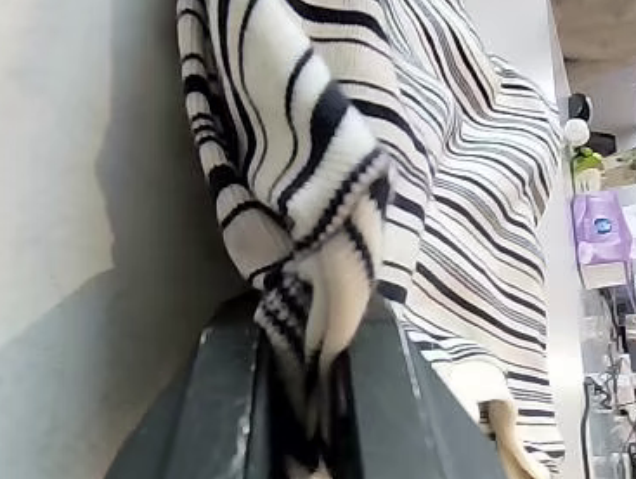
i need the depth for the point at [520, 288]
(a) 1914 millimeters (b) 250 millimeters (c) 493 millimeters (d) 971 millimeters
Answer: (b)
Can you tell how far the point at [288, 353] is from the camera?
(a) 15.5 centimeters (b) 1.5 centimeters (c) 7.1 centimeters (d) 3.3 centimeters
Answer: (c)
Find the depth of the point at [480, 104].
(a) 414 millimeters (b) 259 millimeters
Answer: (b)
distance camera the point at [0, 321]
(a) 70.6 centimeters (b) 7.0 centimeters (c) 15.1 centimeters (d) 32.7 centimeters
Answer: (b)
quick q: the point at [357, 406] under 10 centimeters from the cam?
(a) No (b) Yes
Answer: (b)
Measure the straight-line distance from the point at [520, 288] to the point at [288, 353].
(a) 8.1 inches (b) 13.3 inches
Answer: (a)
